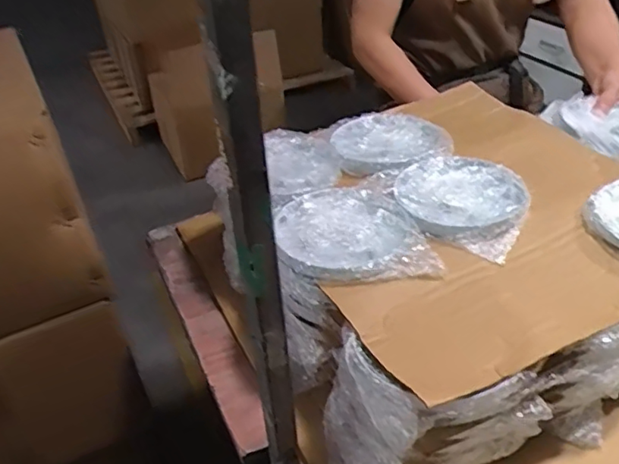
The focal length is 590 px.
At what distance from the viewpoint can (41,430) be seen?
0.93 metres

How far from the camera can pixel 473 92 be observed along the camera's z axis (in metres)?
0.81

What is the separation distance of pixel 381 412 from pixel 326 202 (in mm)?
243

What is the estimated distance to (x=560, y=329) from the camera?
47.5 centimetres

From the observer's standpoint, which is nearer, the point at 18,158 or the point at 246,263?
the point at 246,263

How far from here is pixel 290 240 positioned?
583 mm

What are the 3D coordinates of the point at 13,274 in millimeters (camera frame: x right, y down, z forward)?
(-399, 58, 791)

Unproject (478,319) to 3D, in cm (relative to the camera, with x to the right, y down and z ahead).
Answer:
(14.3, 7.4, 49.5)

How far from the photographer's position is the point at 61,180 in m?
0.75

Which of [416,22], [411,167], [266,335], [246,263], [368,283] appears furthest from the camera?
[416,22]

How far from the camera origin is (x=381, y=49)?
39.94 inches

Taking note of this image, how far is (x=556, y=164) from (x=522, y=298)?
255 mm

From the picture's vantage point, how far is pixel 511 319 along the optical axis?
19.39 inches

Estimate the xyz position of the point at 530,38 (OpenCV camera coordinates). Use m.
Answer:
(0.669, -0.586, 1.773)

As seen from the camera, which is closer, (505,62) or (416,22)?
(416,22)

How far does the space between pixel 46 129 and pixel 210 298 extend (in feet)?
0.91

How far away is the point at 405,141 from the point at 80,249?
0.45m

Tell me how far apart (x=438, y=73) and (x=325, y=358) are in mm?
692

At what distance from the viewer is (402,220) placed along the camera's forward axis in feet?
1.94

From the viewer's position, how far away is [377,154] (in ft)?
2.33

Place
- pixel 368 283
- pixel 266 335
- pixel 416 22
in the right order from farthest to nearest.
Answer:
pixel 416 22 > pixel 368 283 > pixel 266 335

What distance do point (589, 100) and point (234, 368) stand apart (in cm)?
62.1

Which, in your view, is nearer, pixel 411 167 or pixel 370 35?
pixel 411 167
